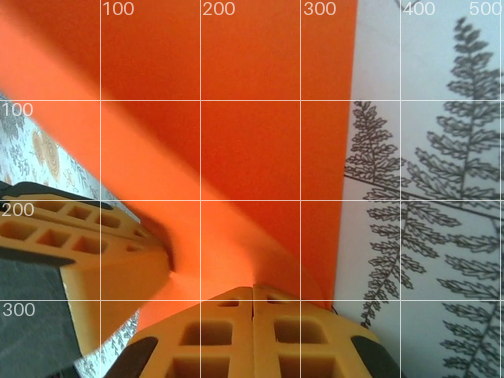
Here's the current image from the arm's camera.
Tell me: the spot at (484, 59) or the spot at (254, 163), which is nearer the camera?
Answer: The spot at (484, 59).
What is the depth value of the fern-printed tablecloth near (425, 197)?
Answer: 2.2 inches.
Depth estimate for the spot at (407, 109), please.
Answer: 2.1 inches.
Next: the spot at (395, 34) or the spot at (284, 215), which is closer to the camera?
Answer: The spot at (395, 34).
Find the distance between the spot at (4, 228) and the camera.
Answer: 4.0 inches.
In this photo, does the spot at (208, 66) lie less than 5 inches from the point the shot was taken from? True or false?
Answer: True.
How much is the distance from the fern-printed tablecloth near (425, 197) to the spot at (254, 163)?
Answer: 1.6 inches.
